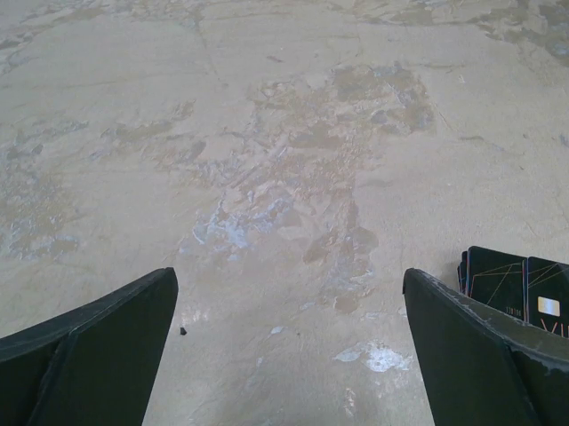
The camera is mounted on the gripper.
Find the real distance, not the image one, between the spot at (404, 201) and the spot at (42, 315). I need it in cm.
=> 23.5 centimetres.
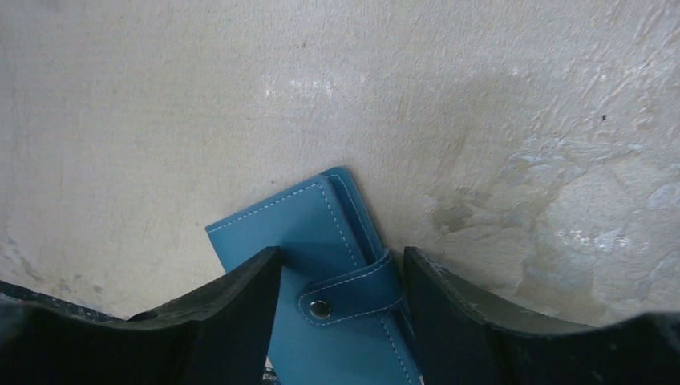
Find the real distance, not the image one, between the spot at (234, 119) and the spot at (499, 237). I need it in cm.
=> 12.9 centimetres.
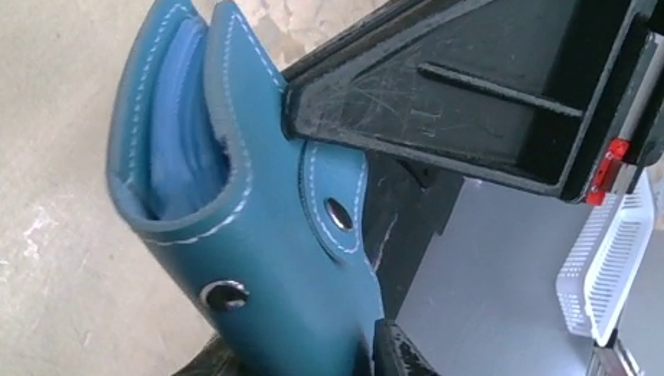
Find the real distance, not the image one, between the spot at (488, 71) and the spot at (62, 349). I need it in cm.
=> 24.4 centimetres.
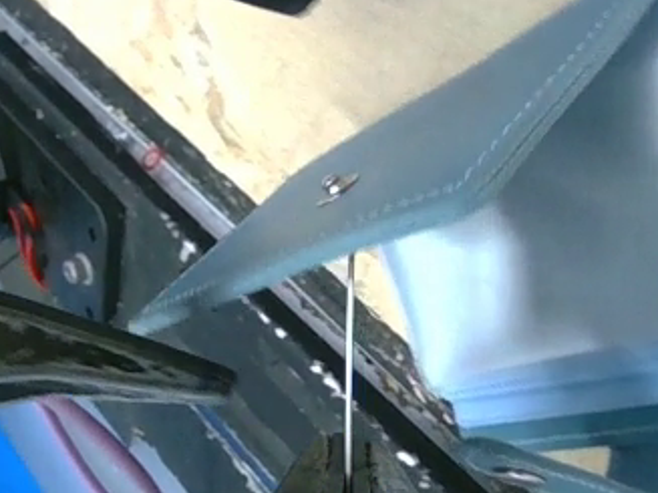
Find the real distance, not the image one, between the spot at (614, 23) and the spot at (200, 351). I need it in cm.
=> 22.2 centimetres.
